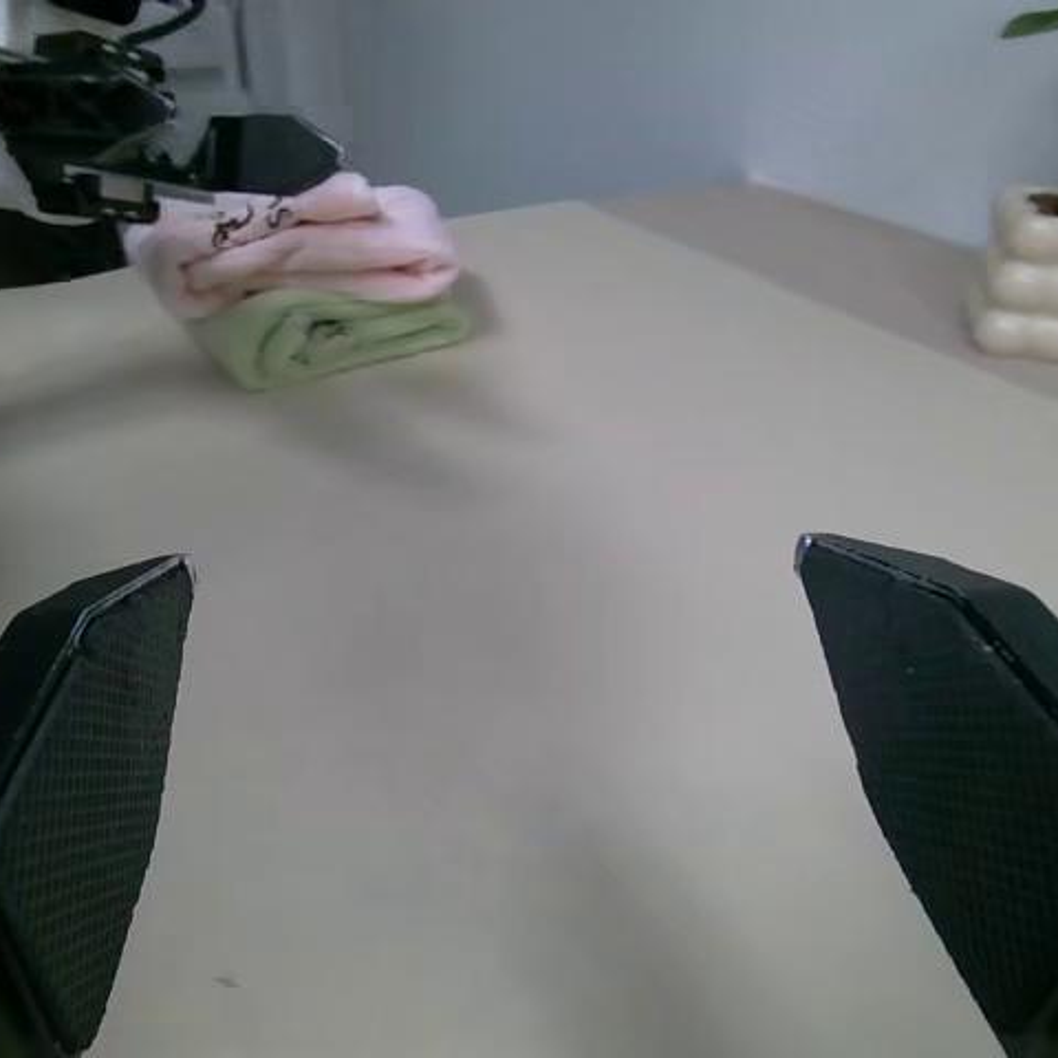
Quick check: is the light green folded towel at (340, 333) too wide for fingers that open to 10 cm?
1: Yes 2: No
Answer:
2
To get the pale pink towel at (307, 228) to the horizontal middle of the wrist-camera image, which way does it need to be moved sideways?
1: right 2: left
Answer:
1
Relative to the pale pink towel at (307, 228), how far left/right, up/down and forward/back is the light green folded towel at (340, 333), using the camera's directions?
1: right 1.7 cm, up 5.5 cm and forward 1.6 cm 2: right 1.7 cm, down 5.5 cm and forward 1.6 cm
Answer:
2
